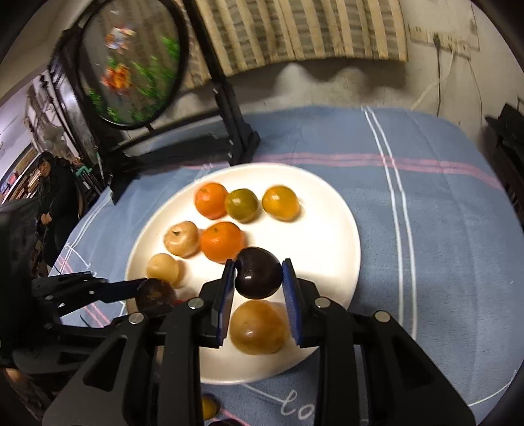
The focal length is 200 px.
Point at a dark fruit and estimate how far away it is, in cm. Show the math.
Pixel: (259, 271)
Edge pixels: (258, 247), (258, 299)
Span in the image = 299 - 247 = 52 px
Physical span: about 3.1 cm
Distance = focal length * physical span / span in the image = 200 * 3.1 / 52 = 11.9 cm
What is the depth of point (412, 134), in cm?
24.3
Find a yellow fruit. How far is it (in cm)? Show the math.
Pixel: (279, 200)
Edge pixels: (266, 191), (298, 215)
Span in the image = sqrt((298 - 266)^2 + (215 - 191)^2) = 40 px
Physical span: about 4.3 cm
Distance = focal length * physical span / span in the image = 200 * 4.3 / 40 = 21.5 cm
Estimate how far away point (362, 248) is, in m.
0.169
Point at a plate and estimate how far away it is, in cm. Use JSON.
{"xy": [321, 243], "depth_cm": 18.3}
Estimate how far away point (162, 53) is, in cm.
20.6
